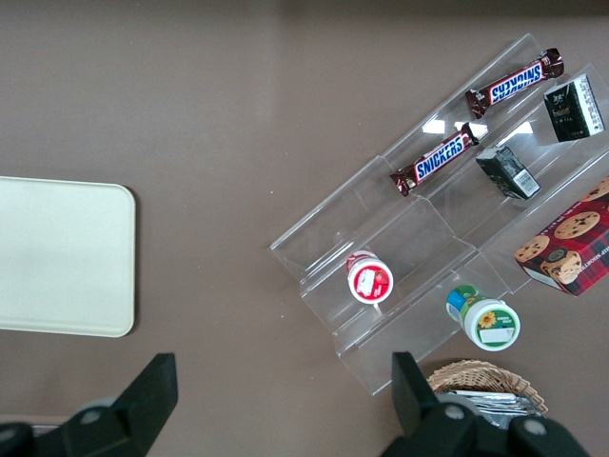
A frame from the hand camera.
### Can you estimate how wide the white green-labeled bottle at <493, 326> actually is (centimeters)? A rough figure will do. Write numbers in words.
five centimetres

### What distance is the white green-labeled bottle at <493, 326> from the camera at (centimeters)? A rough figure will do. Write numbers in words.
thirty-seven centimetres

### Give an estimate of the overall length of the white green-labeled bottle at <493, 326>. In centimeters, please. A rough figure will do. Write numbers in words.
eight centimetres

